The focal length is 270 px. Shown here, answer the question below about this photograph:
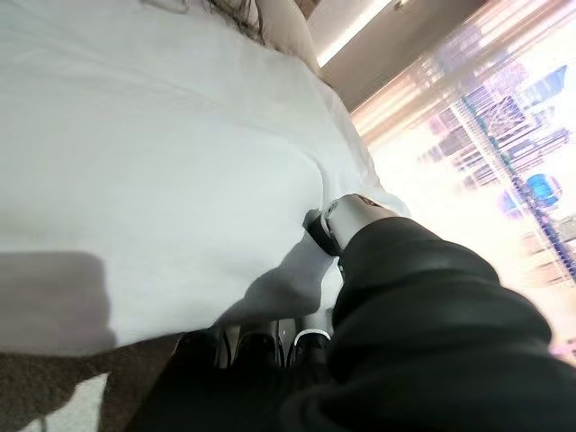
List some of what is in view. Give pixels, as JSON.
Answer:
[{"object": "cloth", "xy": [136, 162]}]

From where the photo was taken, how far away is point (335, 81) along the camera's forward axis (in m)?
2.632

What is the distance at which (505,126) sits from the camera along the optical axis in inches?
72.66
